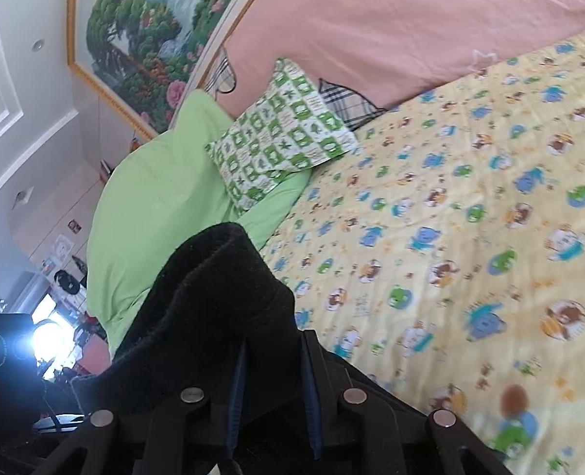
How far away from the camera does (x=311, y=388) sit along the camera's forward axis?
8.2cm

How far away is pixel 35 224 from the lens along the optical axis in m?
2.052

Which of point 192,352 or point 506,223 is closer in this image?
point 192,352

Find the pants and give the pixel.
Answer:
[216,320]

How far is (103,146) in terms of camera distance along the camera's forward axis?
1993mm

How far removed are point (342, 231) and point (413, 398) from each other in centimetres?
27.5

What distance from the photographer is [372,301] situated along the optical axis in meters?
0.277

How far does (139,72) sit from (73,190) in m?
1.919

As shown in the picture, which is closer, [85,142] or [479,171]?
[479,171]

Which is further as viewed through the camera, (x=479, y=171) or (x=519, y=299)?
(x=479, y=171)

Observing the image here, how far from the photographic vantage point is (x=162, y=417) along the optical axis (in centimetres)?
6.2

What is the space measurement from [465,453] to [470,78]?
510 millimetres

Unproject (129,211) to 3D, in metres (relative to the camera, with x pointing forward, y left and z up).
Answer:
(0.743, 0.450, 0.081)

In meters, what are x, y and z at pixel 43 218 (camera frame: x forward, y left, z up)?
(2.113, 2.350, 0.242)

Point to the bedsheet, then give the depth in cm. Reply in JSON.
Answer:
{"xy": [493, 232], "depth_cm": 21.3}

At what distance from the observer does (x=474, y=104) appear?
1.109 ft

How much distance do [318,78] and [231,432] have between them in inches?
24.61

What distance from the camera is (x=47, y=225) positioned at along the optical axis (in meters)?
2.145

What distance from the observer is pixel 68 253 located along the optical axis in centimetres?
229.8
